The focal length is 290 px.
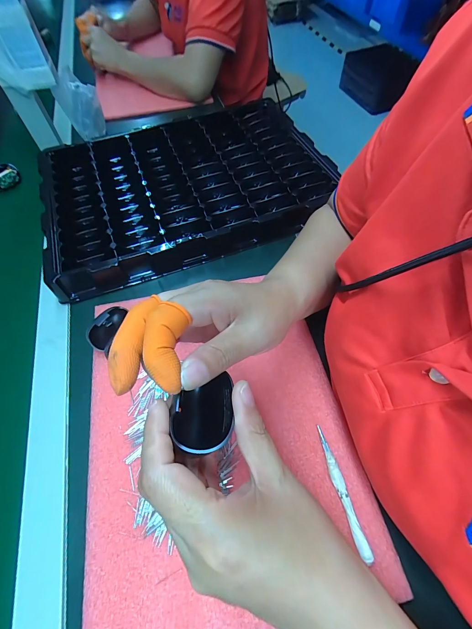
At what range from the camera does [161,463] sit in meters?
0.14

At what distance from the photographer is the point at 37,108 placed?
51.0cm

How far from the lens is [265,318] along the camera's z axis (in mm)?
200

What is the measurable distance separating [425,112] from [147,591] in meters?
0.42

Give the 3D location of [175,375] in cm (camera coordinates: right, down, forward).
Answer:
(-3.4, 3.4, 16.5)

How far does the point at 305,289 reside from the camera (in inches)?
9.58

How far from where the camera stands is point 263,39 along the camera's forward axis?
767 millimetres

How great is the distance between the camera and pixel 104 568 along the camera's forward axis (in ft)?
0.82

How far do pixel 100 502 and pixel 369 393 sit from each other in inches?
10.36

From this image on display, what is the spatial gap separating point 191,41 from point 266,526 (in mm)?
836

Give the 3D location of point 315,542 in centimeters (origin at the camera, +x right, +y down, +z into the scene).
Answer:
(3.8, 10.9, 14.1)

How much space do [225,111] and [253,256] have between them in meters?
0.35

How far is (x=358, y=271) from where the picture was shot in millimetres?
224

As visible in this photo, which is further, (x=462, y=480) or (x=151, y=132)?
(x=151, y=132)

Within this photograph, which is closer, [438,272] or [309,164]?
[438,272]

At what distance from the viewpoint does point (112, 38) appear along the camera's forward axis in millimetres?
768

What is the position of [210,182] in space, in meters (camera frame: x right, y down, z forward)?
(-0.043, -0.220, 0.489)

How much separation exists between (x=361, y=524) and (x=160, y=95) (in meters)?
0.90

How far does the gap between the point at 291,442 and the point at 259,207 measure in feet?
1.10

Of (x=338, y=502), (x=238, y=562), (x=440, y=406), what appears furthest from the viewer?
(x=338, y=502)

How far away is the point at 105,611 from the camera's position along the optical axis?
0.777ft

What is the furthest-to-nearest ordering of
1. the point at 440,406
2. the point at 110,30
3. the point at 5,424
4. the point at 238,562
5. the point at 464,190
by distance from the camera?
1. the point at 5,424
2. the point at 110,30
3. the point at 440,406
4. the point at 464,190
5. the point at 238,562
